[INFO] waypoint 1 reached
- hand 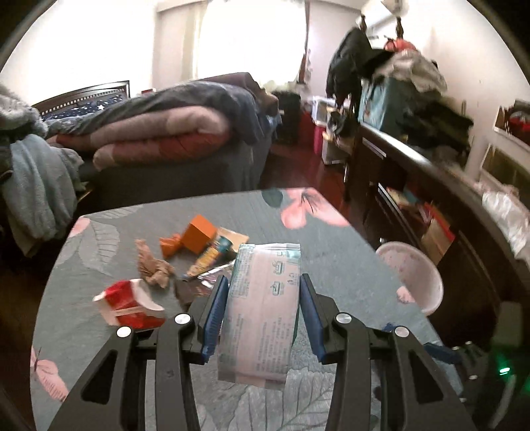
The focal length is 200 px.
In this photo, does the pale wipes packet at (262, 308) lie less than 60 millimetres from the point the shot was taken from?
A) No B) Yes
A
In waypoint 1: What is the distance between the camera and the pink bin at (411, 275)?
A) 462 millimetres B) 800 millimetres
A
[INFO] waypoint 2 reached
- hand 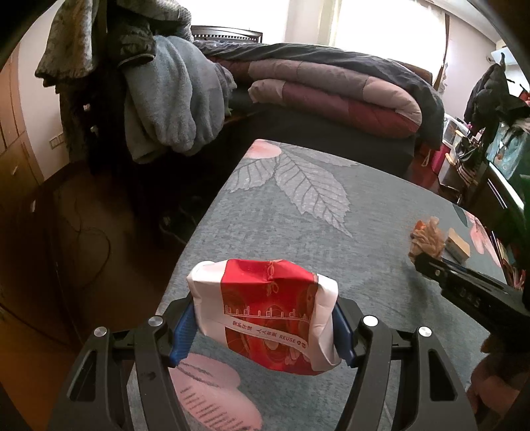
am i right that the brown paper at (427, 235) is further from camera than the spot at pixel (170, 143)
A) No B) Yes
A
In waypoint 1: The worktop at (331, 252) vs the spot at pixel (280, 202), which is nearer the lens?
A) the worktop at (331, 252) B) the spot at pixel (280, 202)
A
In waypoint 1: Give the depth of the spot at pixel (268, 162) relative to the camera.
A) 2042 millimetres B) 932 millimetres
A
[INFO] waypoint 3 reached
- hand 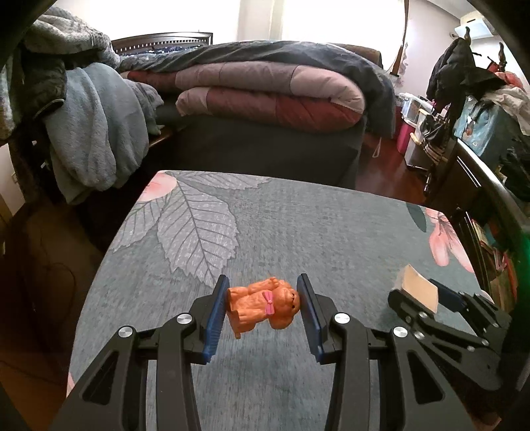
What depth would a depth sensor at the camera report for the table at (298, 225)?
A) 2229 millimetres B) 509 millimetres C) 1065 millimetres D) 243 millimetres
D
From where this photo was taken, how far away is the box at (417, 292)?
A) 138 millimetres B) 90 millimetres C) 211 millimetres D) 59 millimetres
A
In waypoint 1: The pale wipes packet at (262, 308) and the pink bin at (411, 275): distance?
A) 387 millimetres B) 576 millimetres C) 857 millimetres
B
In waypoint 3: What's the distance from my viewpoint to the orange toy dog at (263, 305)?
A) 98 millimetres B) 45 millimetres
A
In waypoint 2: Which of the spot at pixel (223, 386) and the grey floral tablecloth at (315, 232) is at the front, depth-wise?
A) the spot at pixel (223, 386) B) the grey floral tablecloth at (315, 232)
A
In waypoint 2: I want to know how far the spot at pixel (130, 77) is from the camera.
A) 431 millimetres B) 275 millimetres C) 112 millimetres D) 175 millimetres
B
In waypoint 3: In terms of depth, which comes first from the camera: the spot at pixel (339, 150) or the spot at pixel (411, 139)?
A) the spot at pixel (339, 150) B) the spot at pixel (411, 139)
A
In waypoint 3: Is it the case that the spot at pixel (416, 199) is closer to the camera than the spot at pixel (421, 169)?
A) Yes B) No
A
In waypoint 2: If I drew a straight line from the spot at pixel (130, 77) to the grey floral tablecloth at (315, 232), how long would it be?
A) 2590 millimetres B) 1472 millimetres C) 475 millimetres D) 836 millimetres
C
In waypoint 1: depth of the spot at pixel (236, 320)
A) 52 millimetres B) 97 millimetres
B
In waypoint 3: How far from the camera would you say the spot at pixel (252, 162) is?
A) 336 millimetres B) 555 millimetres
B
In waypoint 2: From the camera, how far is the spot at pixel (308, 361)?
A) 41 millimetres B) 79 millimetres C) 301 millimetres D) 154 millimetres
B
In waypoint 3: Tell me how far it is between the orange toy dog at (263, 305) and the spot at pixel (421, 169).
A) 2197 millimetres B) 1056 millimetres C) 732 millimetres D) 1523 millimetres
A
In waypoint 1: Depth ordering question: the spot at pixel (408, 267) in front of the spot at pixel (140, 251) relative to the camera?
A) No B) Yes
A
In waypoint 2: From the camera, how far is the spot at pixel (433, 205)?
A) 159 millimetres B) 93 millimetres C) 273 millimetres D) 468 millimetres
C
